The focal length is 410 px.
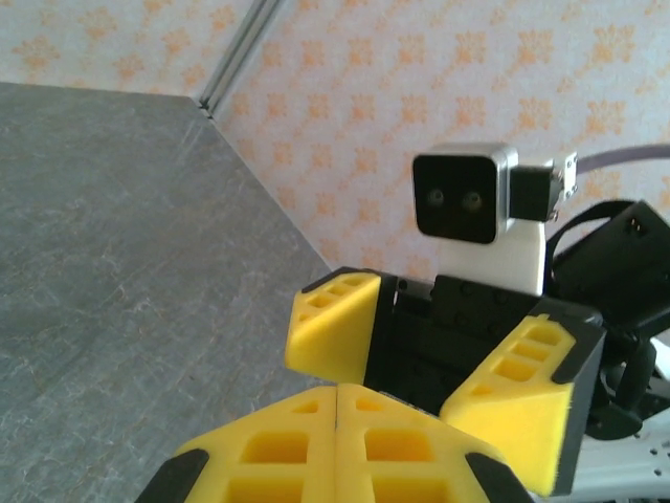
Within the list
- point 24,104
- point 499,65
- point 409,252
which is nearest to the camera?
point 24,104

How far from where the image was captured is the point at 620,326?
22.2 cm

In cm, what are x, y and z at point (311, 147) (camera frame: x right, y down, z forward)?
(-3.6, -20.7, 81.2)

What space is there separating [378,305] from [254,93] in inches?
29.69

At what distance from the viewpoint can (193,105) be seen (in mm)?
810

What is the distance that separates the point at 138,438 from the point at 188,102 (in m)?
0.642

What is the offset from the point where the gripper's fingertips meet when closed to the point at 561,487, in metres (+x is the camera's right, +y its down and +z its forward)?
(0.069, 0.036, 0.029)

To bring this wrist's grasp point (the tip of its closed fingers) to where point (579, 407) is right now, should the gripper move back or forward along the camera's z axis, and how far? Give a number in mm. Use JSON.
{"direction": "forward", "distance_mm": 30}

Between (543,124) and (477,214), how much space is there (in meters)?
0.529

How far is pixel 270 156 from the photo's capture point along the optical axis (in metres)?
0.864

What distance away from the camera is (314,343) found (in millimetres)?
169

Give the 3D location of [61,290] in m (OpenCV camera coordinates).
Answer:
(-0.281, 0.040, 0.427)

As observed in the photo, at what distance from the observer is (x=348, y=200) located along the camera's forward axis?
0.801 m

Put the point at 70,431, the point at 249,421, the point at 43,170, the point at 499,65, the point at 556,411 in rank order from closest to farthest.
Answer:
the point at 249,421 < the point at 556,411 < the point at 70,431 < the point at 43,170 < the point at 499,65

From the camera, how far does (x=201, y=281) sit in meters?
0.553

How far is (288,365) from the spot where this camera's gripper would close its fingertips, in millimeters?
71

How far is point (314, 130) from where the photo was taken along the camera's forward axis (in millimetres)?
799

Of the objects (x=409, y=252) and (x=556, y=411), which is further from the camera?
(x=409, y=252)

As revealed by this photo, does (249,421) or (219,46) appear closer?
(249,421)

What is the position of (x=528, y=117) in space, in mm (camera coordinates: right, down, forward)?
(301, -204, 620)

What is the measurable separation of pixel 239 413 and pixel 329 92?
57.4cm

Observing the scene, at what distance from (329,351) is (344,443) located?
11.2 centimetres

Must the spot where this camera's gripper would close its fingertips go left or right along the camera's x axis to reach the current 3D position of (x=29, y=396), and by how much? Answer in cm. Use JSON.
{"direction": "left", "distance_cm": 26.2}

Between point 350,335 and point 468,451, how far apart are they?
124 millimetres

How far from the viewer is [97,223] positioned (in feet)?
1.658

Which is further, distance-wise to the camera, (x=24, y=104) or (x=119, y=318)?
(x=24, y=104)

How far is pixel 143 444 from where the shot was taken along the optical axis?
15.23 inches
